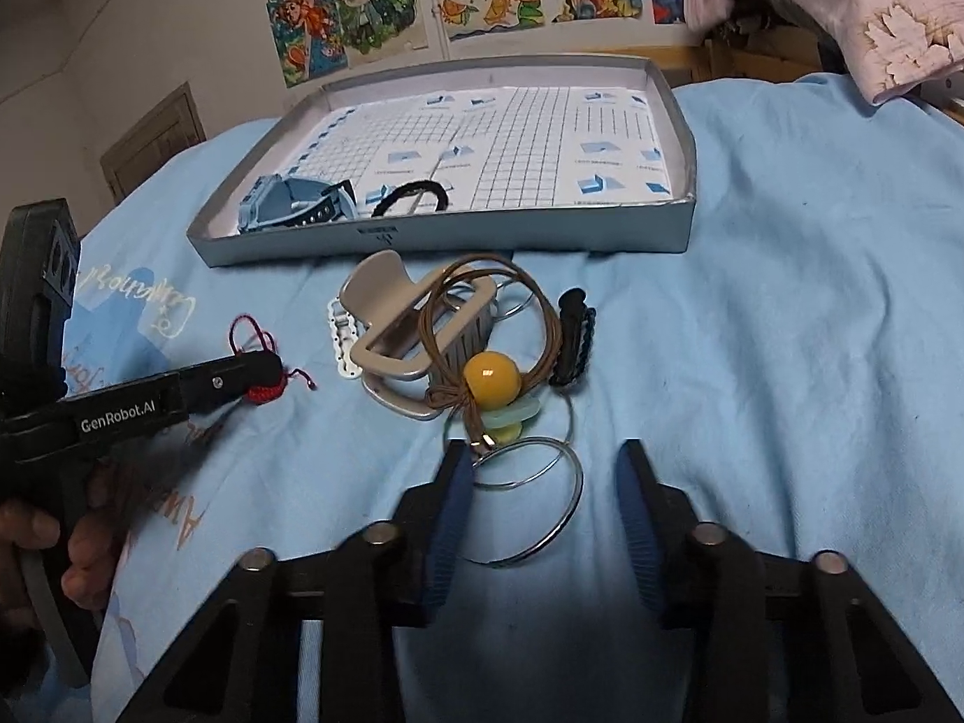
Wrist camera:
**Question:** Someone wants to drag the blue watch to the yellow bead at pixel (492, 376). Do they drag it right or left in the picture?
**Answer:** right

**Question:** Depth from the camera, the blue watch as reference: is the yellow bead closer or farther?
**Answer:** closer

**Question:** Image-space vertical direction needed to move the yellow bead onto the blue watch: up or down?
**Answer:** up

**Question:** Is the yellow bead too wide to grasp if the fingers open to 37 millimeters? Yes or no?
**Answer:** no

